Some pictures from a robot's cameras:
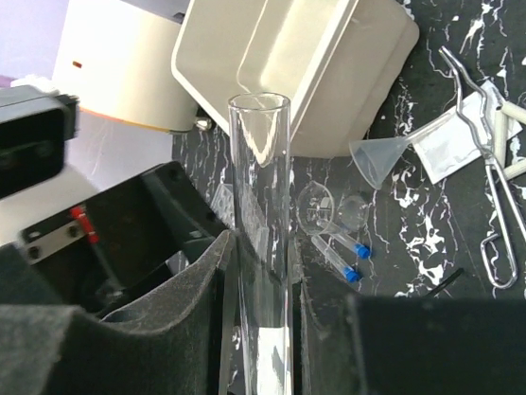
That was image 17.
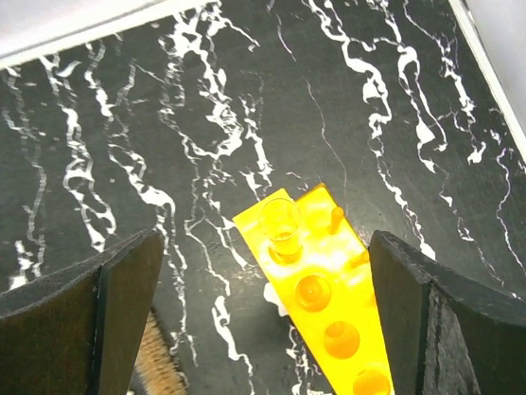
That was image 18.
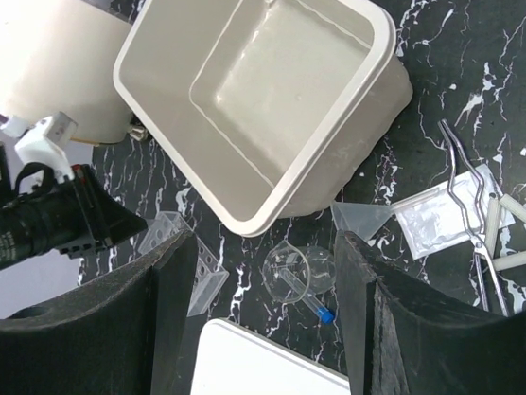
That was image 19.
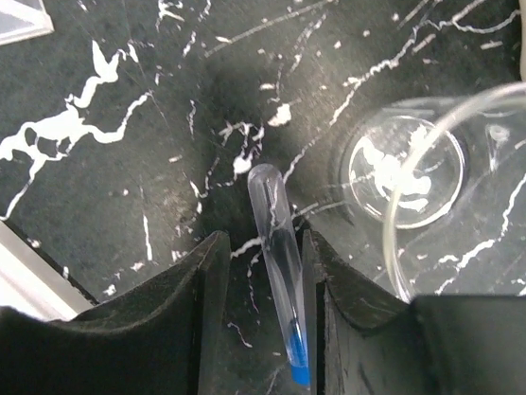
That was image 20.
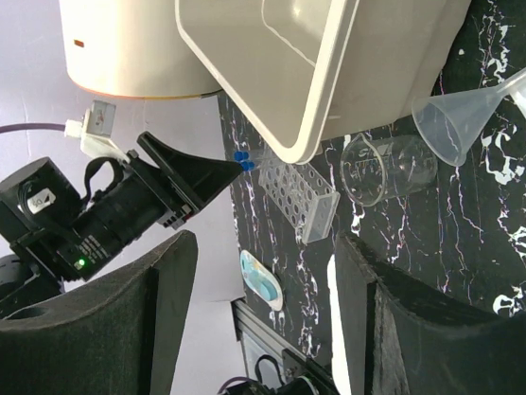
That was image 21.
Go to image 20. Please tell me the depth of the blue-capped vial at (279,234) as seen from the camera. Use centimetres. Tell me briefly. Roughly 15.2 centimeters.
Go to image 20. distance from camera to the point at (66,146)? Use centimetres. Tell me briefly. Maybe 14.6 centimeters.
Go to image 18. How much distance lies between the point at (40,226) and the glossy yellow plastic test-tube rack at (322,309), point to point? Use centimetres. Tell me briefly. I'd say 27.0 centimeters.
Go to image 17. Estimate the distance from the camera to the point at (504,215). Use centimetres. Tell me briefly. 36.2 centimeters, roughly.
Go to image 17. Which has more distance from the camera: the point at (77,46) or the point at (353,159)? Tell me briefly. The point at (77,46).
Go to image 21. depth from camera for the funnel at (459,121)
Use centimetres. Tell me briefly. Somewhere near 28.5 centimeters.
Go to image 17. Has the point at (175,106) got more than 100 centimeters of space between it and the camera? no
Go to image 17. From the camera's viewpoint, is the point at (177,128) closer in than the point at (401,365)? no
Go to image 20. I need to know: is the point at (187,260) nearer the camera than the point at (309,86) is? yes
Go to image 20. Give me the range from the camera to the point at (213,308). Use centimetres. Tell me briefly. 12.0 centimeters, roughly.
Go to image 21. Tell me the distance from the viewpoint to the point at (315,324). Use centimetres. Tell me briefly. 61.5 centimeters.
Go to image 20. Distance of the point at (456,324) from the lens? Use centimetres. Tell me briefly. Roughly 3.2 centimeters from the viewpoint.
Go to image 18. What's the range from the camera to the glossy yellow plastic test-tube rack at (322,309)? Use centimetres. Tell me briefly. I'd estimate 24.8 centimeters.
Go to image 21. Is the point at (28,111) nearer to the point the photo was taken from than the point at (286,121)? no
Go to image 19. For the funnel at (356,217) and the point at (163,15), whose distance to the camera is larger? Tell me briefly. Farther: the point at (163,15)
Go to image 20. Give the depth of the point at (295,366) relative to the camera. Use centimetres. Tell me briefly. Looks like 16.5 centimeters.
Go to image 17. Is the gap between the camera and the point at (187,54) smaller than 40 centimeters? no
